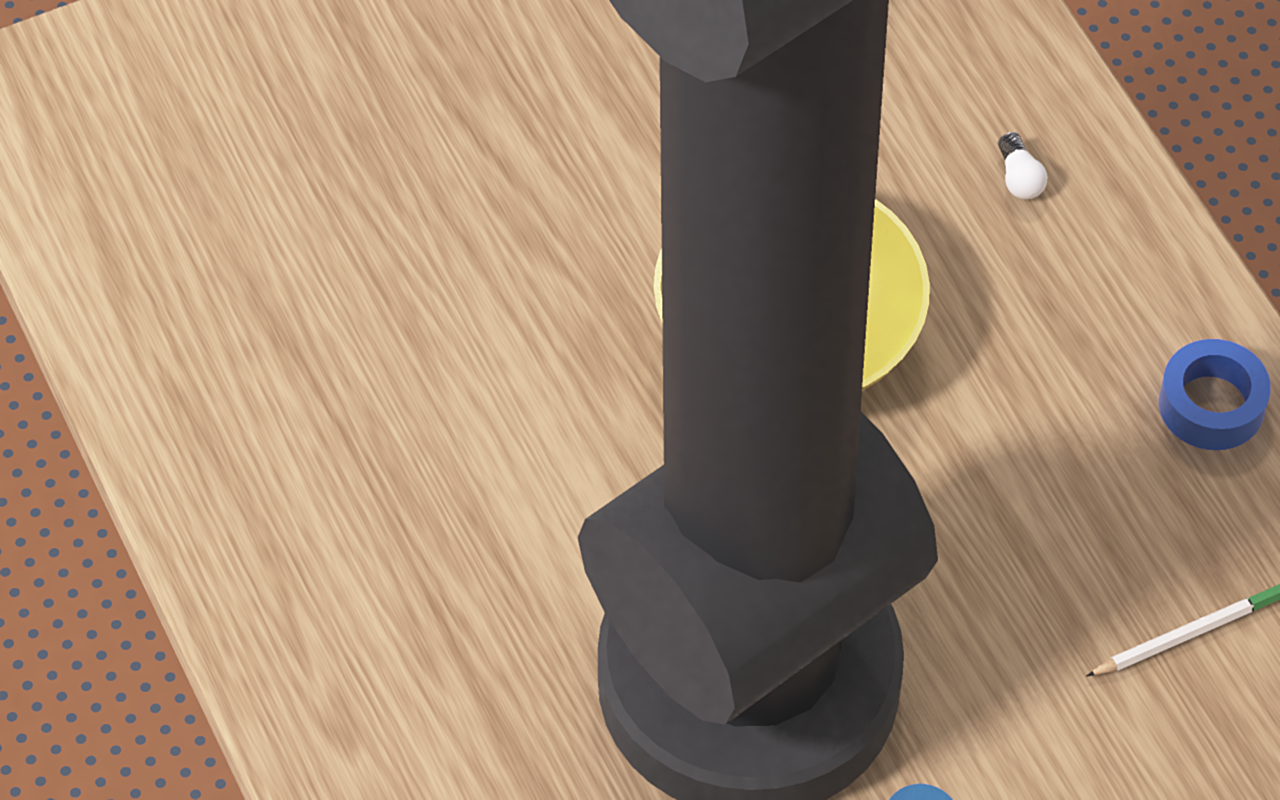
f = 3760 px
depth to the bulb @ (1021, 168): 1.8 metres
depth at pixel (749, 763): 1.6 metres
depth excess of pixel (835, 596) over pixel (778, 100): 0.3 metres
